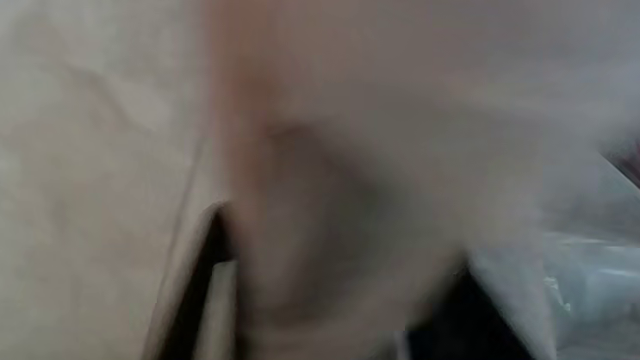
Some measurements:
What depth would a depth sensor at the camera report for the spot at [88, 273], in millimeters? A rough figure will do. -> Roughly 450 mm from the viewpoint.
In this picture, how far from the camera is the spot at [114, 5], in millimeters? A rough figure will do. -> Depth: 350 mm.
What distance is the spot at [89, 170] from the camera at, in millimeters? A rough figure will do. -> The camera is 404 mm from the spot at [89, 170].
